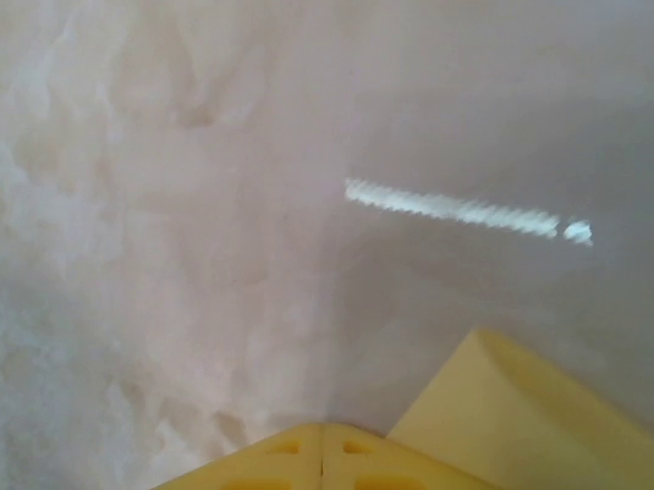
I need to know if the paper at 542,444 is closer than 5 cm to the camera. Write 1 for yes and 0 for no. 0
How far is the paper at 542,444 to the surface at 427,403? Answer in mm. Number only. 18
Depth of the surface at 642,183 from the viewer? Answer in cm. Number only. 6.1
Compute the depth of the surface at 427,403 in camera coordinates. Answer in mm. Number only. 80
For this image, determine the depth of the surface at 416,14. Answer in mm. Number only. 74
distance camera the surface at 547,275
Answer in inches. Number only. 2.7
